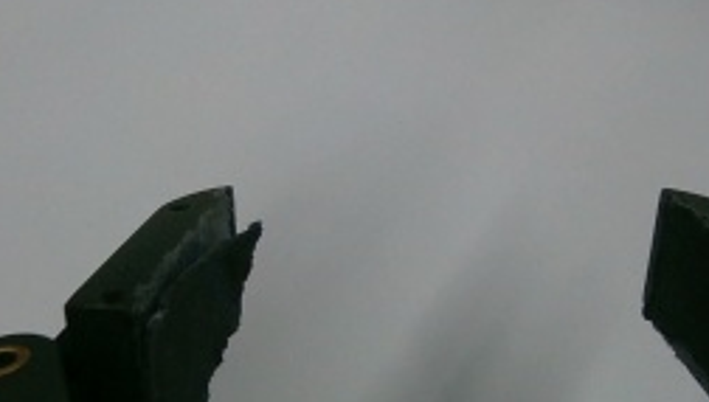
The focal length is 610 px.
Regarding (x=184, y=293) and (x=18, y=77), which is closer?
(x=184, y=293)

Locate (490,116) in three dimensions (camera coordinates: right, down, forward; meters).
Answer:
(0.052, -0.032, 0.227)

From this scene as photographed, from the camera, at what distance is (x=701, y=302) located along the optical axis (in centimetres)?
8.4

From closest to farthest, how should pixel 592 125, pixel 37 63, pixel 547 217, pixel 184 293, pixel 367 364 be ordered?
pixel 184 293
pixel 367 364
pixel 547 217
pixel 592 125
pixel 37 63

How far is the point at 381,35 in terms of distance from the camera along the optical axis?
0.825 ft

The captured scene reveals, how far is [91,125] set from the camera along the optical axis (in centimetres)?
22.9

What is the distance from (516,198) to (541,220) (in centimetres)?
1.2

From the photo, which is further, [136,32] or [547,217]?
[136,32]

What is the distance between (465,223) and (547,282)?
3.2cm

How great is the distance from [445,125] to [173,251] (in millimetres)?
159

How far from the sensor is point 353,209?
8.15 inches

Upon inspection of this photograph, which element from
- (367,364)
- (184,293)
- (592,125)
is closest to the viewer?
(184,293)

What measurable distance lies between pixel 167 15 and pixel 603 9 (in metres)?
0.187

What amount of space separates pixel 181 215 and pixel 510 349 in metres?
0.121

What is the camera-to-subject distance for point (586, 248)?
0.197 meters

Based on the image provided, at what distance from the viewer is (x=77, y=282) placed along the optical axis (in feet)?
0.639

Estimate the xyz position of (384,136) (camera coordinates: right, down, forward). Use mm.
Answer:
(11, -24, 223)

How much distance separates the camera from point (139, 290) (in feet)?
0.240

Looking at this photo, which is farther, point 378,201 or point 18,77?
point 18,77

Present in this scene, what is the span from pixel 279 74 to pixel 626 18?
0.493ft

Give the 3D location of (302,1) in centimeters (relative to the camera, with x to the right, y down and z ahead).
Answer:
(-2.2, -8.6, 26.4)

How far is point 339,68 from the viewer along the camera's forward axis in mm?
242

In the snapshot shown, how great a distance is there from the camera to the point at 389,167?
216 mm
